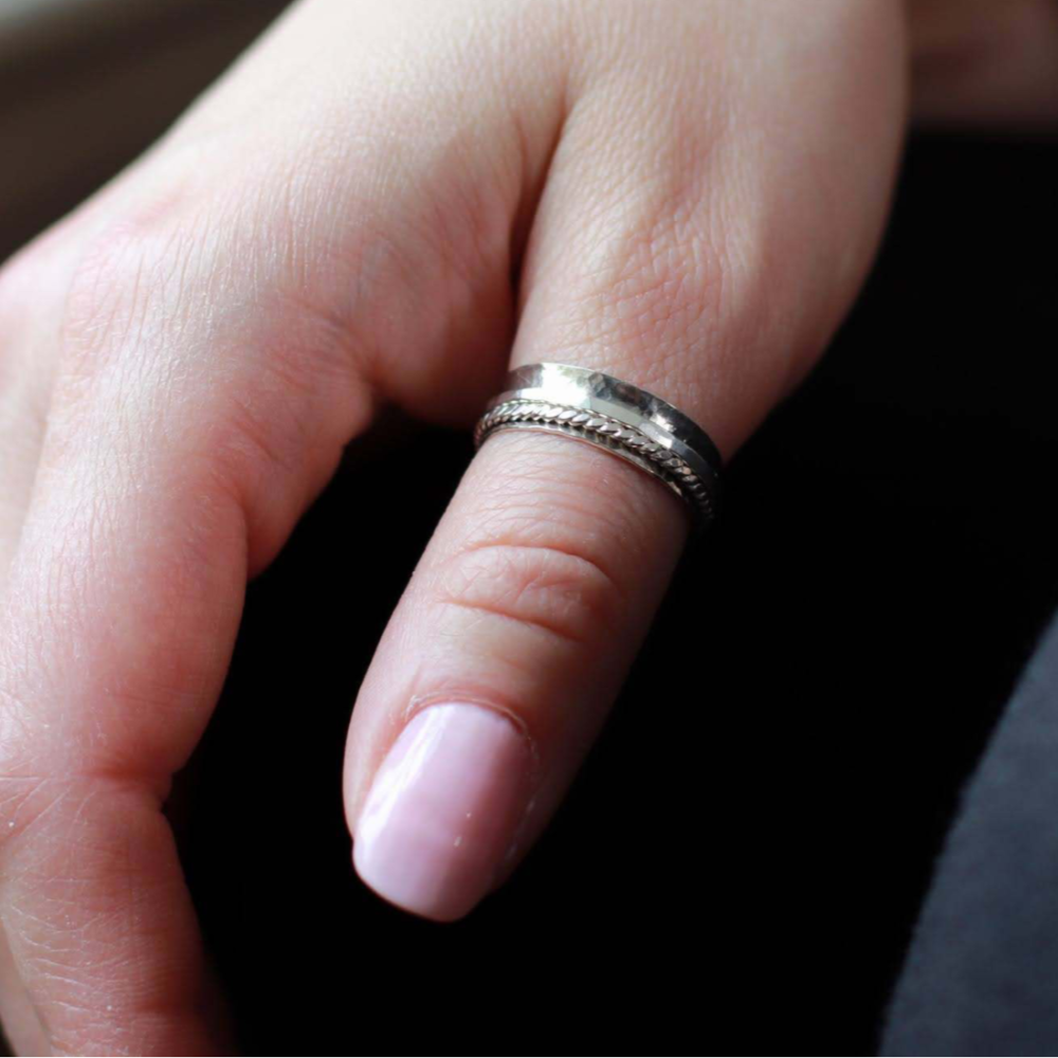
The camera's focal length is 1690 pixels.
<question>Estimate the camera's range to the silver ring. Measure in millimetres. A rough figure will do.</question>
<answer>Around 147 mm.</answer>
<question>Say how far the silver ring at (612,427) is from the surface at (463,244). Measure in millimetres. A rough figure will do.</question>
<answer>Around 27 mm.</answer>
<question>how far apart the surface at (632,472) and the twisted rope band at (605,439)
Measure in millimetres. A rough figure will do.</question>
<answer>Around 4 mm.</answer>
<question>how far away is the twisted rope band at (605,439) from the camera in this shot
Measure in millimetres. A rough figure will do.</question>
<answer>Around 146 mm.</answer>
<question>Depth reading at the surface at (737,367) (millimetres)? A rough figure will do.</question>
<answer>Around 156 mm.</answer>
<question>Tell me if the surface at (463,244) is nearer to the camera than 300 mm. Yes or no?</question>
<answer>Yes.</answer>
